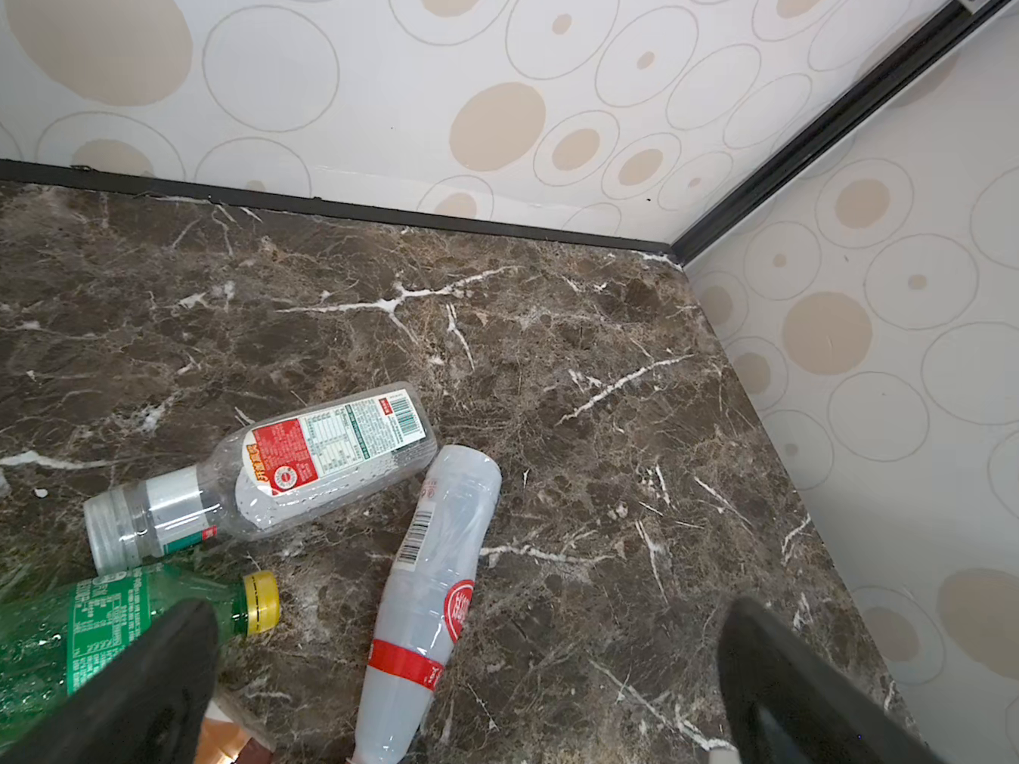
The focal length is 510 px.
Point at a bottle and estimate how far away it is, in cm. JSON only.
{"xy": [435, 565], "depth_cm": 32.9}
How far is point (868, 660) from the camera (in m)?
0.553
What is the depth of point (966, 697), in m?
0.566
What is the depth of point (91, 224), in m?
0.381
